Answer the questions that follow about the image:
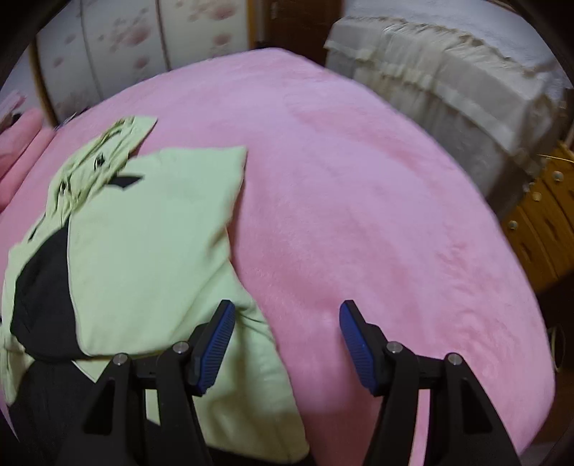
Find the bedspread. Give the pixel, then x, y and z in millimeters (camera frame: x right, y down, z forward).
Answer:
(377, 214), at (86, -28, 195)

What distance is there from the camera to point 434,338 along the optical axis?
0.13 meters

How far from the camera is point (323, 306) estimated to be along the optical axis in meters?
0.15

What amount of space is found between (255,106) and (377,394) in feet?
1.38

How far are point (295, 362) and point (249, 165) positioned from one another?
20.5 cm

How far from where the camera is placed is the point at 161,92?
1.637 ft

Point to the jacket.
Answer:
[150, 251]

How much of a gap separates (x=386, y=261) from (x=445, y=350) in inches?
3.71

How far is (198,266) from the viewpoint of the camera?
15.3cm

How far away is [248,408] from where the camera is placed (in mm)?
106

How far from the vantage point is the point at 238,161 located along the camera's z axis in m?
0.23

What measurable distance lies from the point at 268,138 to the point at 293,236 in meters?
0.16

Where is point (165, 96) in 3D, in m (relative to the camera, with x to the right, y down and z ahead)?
(-0.350, -0.425, 0.454)

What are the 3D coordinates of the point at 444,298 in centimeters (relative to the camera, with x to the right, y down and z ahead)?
(13.7, 4.8, 15.0)

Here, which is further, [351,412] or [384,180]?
[384,180]

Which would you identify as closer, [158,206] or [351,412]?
[351,412]

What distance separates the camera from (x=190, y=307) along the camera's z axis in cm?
13.6

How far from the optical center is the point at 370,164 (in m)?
0.23

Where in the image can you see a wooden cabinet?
(545, 222)

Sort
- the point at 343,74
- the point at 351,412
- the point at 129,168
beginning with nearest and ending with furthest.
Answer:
the point at 351,412, the point at 129,168, the point at 343,74
